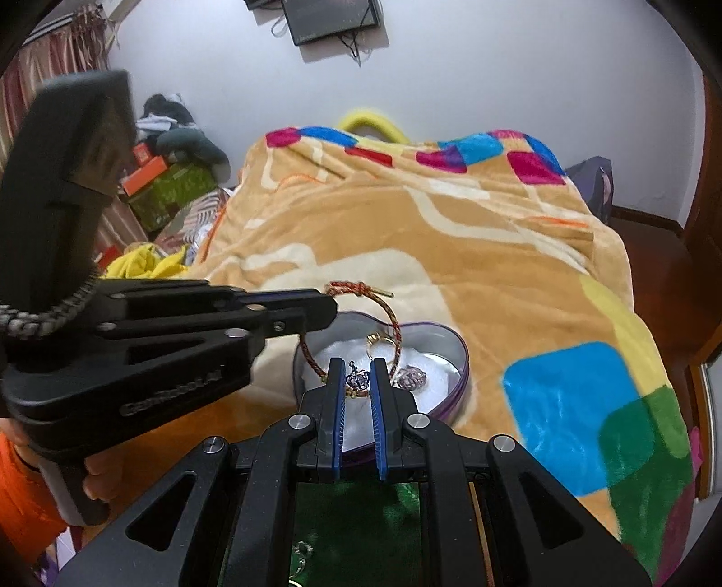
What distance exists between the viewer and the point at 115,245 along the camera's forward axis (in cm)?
127.2

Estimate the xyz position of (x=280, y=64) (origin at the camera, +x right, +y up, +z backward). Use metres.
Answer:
(-0.353, 1.155, -0.977)

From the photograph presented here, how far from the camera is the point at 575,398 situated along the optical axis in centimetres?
12.2

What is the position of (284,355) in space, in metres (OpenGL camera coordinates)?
(-0.050, -0.042, -0.201)

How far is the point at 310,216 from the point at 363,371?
20.0 cm

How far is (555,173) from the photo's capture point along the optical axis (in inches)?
16.21

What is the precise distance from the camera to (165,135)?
1.124m

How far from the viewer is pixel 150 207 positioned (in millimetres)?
1285

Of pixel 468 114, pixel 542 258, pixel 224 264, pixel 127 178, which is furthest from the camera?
pixel 127 178

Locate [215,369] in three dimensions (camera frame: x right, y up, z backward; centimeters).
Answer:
(-4.0, -2.1, -7.4)

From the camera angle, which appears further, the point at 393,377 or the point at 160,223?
the point at 160,223

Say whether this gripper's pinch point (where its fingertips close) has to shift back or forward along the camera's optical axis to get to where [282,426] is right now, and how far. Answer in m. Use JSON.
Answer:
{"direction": "back", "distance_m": 0.053}

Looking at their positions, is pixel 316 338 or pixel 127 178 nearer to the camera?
pixel 316 338

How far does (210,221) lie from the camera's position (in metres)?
0.696

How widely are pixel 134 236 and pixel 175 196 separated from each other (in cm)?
48.7

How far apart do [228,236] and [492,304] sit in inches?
19.22

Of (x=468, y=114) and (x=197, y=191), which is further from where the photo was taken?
(x=197, y=191)

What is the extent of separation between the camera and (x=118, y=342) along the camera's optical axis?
6.3cm

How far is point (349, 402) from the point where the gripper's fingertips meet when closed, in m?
0.026

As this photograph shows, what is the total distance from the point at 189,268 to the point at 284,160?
1.023ft

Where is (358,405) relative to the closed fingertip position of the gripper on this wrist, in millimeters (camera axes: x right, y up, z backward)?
(2, -21, -13)

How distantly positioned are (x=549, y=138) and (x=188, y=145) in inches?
75.38

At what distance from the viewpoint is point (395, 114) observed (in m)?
1.087

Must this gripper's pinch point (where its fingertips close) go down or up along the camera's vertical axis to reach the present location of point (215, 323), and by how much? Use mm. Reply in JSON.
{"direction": "up", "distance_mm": 28}

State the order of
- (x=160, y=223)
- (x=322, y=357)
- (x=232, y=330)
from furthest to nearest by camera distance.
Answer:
(x=160, y=223) > (x=322, y=357) > (x=232, y=330)

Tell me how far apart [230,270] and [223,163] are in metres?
1.624

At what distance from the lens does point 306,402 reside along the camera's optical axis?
0.092 meters
